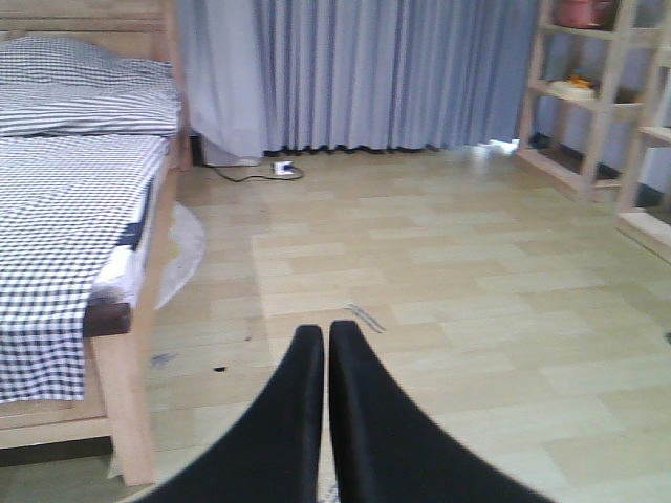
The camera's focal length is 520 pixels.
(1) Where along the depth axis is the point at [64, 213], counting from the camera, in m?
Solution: It's about 1.236 m away.
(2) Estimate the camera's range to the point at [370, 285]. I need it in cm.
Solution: Close to 191.5 cm.
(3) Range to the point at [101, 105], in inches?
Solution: Its depth is about 73.3 in.
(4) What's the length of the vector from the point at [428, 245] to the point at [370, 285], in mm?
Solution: I get 425 mm.
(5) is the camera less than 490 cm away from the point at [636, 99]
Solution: Yes.
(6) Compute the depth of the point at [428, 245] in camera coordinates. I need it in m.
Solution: That's 2.212 m.
